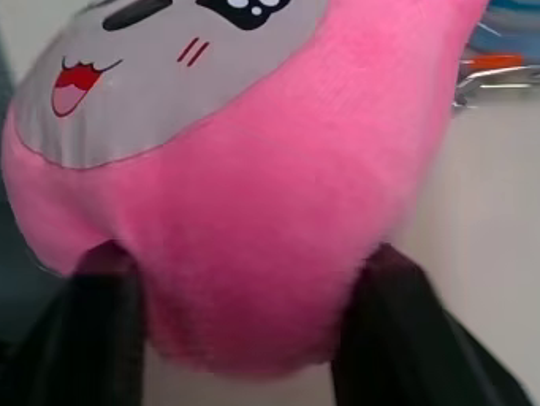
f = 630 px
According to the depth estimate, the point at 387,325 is 7.2 cm from the camera.
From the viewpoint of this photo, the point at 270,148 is 7.8 cm away.
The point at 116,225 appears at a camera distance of 8.5 cm.
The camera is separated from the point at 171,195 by 8.1 cm.
